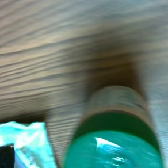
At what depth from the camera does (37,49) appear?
0.187m

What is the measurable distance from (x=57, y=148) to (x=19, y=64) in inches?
4.03

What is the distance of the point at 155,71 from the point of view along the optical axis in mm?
169

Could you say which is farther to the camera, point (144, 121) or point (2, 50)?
point (2, 50)

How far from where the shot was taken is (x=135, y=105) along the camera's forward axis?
133 mm

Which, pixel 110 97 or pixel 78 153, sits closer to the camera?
pixel 78 153

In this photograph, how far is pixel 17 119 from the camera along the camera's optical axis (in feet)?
0.711

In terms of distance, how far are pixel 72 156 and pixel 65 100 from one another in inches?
3.84

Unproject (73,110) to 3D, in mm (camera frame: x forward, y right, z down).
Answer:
(198, -11, 28)

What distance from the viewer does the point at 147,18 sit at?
157 mm

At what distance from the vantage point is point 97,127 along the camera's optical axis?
0.332ft

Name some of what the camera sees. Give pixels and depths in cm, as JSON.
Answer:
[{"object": "green cap", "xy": [114, 153], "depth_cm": 9.6}]

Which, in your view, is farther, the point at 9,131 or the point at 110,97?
the point at 9,131

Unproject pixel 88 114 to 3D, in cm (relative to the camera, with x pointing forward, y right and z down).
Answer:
(12.7, 0.3, 2.1)

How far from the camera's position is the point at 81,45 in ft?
0.577

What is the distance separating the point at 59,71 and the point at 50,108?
0.143 feet

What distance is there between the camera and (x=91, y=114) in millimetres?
122

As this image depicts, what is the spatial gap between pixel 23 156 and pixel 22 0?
14.7 centimetres
